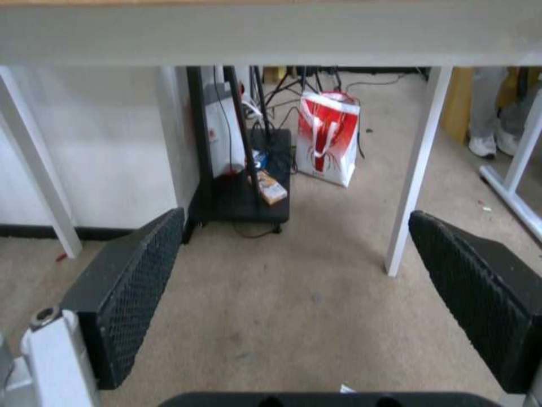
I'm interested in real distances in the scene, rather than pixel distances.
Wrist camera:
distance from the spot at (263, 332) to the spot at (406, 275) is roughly 53 centimetres
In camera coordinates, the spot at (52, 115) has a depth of 89 centimetres.
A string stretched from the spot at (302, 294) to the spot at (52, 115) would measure 94 centimetres.
